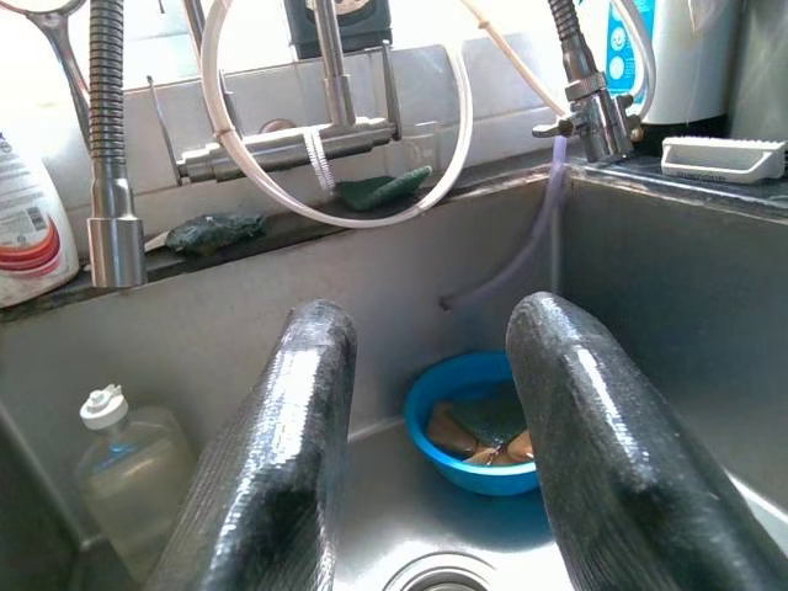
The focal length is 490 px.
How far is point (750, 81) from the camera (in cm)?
37.7
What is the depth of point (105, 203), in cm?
22.3
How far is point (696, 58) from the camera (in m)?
0.39
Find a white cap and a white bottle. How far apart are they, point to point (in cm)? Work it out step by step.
White cap: pixel (105, 406), depth ≈ 32.9 cm
White bottle: pixel (136, 470), depth ≈ 33.9 cm
Offset across the image ≈ 5.0 cm
Depth offset = 33.9 - 32.9 = 1.0 cm
Distance = sqrt(offset across the image^2 + depth offset^2) = sqrt(5.0^2 + 1.0^2) = 5.1 cm
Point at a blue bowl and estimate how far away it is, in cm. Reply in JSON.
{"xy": [466, 376], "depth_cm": 48.3}
